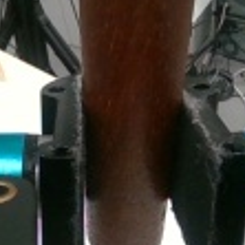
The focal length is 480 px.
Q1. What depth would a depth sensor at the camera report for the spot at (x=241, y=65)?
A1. approximately 1.800 m

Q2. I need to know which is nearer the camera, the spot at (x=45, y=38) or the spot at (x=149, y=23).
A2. the spot at (x=149, y=23)

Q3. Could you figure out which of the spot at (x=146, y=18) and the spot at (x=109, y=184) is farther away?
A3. the spot at (x=109, y=184)

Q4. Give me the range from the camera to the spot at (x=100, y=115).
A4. approximately 0.089 m

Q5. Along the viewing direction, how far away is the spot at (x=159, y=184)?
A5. approximately 0.100 m

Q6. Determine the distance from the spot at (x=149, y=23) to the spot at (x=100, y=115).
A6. approximately 0.022 m

